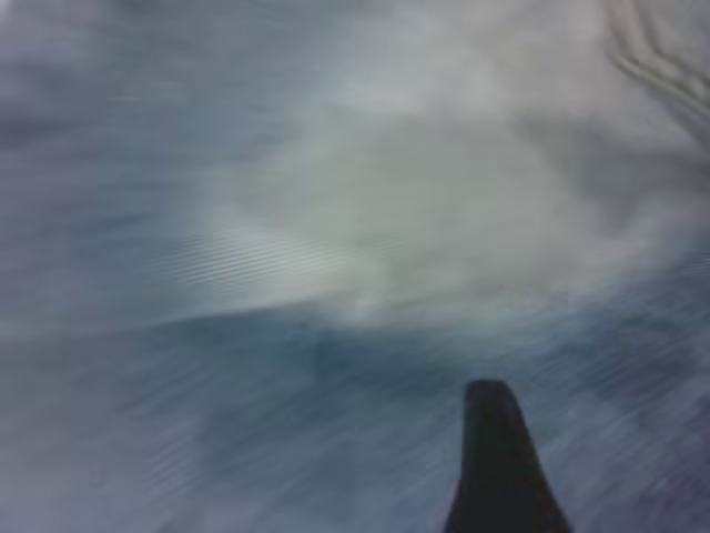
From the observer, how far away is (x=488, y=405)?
0.372ft

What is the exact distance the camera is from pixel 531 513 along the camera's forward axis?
3.31 inches

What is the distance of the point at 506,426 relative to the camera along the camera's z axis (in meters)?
0.11

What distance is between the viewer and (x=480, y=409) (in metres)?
0.11

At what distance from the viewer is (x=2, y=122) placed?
0.589 ft
